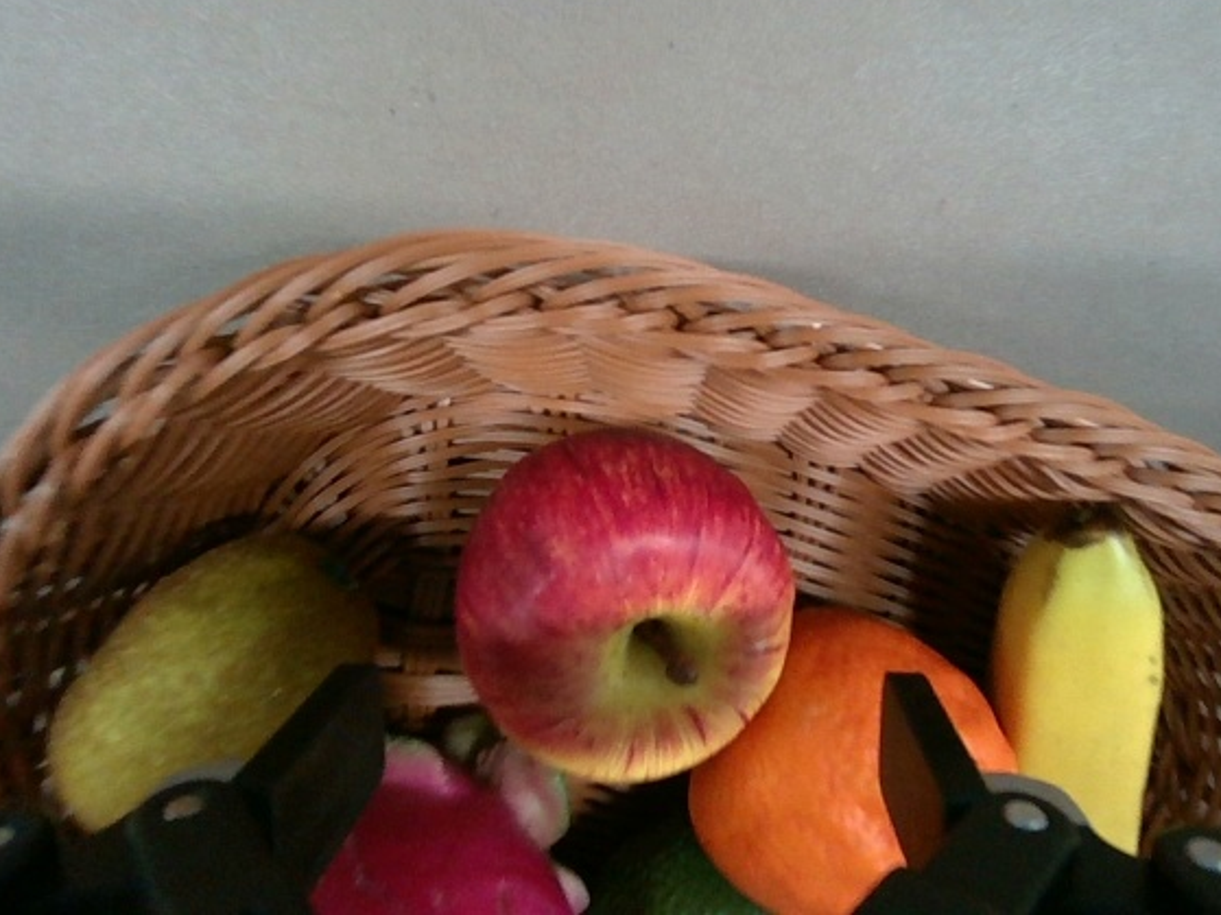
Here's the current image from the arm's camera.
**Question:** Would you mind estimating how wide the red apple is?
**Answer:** 6.9 centimetres

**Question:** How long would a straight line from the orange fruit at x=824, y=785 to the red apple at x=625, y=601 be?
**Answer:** 6.1 centimetres

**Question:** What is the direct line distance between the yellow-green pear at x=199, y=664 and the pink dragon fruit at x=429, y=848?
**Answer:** 5.8 centimetres

